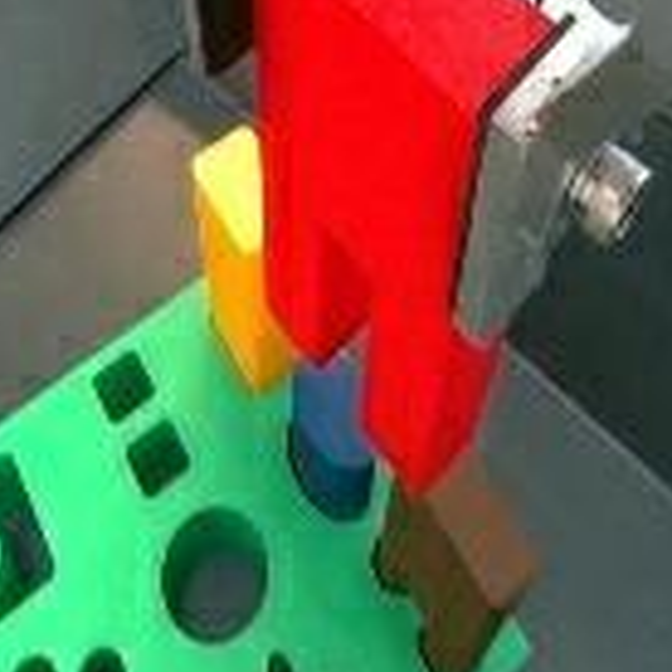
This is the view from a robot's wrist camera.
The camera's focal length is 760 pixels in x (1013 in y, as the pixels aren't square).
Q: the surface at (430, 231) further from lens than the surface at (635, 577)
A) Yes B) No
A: B) No
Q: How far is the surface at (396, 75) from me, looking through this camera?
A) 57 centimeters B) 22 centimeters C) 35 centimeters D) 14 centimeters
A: D) 14 centimeters
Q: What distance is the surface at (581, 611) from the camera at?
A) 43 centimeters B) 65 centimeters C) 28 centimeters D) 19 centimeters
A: A) 43 centimeters
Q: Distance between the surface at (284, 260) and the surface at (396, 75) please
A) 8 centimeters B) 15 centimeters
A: A) 8 centimeters
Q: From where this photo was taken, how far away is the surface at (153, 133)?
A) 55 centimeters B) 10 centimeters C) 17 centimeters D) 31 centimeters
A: A) 55 centimeters
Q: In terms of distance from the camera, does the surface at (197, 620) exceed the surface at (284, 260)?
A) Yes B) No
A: A) Yes
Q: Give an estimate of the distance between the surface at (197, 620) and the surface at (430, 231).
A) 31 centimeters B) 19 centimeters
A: A) 31 centimeters
